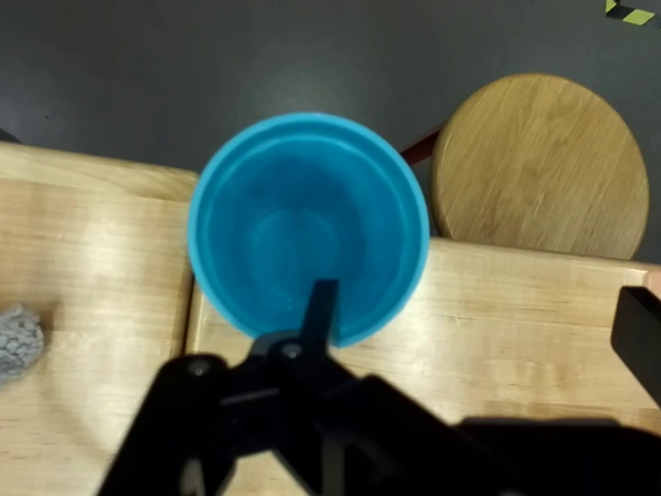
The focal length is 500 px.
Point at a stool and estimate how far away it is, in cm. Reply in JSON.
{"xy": [542, 165], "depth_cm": 70.3}
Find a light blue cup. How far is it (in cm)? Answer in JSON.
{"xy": [290, 207], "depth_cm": 26.6}
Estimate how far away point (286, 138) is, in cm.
17.2
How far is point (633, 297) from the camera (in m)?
0.15
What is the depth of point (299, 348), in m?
0.11
